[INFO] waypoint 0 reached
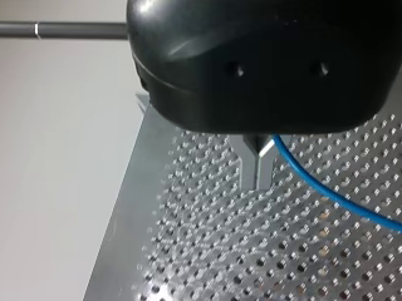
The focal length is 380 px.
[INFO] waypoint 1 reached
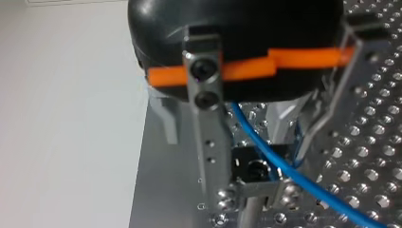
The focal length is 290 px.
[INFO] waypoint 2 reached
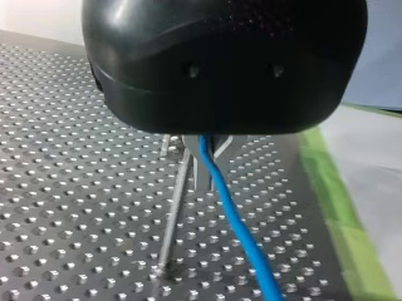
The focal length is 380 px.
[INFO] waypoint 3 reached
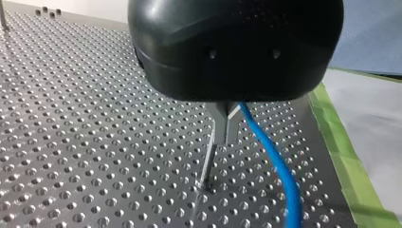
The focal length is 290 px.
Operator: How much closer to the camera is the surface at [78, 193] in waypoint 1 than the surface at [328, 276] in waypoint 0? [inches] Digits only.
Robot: 5.4
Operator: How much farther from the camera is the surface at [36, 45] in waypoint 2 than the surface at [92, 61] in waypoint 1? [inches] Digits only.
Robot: 11.4
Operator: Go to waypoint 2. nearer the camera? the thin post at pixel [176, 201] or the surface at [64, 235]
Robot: thin post at pixel [176, 201]
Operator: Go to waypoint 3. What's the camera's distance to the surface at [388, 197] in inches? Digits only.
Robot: 12.7
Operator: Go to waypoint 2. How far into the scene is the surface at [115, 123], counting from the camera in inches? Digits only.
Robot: 18.1
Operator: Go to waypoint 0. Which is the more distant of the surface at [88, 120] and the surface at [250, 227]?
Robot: surface at [88, 120]
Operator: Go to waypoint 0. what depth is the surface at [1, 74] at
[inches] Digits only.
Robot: 25.2
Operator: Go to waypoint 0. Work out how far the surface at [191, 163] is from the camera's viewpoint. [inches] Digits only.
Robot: 17.7
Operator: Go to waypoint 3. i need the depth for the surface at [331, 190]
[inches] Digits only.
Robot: 12.4
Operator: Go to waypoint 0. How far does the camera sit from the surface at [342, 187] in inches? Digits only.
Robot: 15.7
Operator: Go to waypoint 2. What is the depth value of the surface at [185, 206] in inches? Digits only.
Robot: 14.1
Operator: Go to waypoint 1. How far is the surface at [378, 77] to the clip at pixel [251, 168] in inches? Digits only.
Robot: 9.7
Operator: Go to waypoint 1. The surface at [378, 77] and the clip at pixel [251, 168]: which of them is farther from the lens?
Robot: surface at [378, 77]
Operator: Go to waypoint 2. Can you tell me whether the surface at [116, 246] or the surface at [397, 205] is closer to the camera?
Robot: surface at [116, 246]
